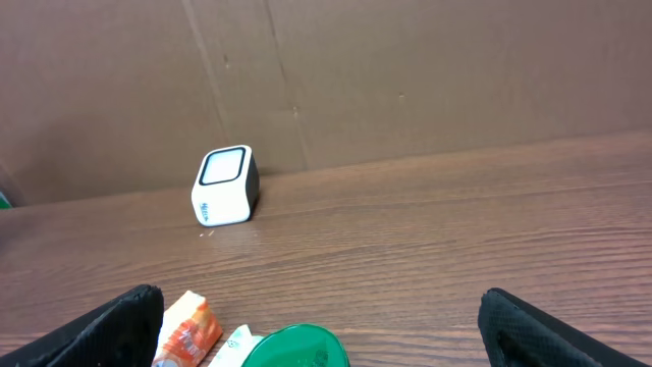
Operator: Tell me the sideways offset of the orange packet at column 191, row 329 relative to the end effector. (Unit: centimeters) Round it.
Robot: Left by 12 centimeters.
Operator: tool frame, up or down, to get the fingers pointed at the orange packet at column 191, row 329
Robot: Down.
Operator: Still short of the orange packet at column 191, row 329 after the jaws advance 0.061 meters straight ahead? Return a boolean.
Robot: True
